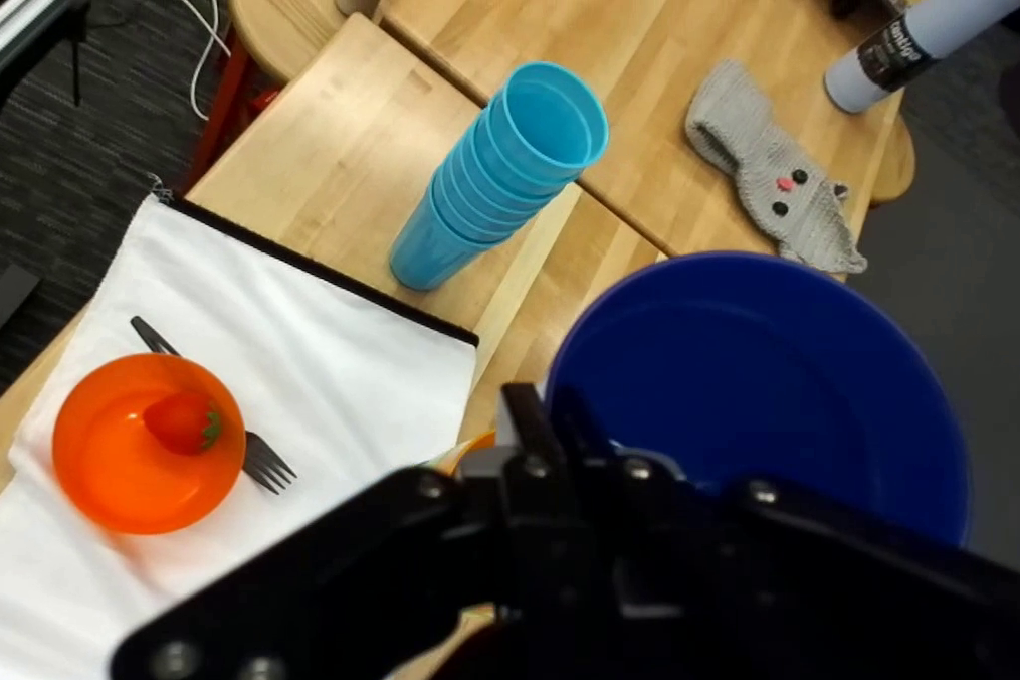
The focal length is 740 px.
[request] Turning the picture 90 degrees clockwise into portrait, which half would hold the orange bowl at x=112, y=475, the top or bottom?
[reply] Top
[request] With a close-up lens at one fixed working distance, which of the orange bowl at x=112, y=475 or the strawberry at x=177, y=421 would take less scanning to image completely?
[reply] The strawberry
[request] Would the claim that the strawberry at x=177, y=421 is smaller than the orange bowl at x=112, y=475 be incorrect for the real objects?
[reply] No
